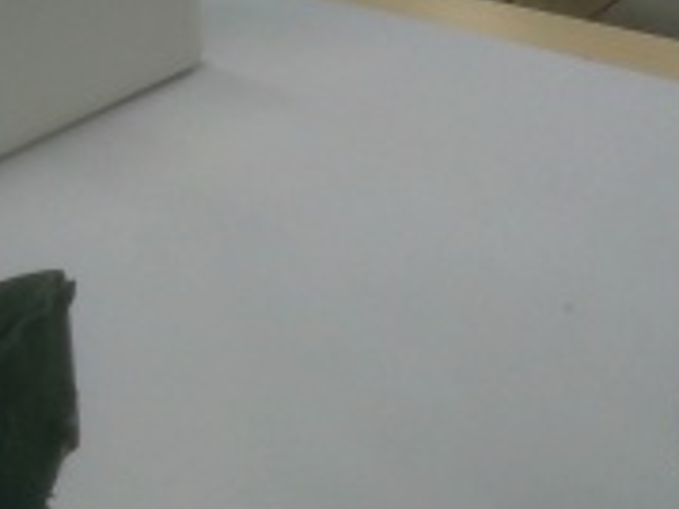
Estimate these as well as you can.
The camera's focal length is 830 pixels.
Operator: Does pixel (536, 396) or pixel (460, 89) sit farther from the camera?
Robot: Pixel (460, 89)
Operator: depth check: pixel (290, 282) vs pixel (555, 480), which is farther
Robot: Pixel (290, 282)
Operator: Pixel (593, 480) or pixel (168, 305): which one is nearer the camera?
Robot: Pixel (593, 480)
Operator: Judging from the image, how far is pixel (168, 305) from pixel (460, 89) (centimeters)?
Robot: About 19.8 centimetres
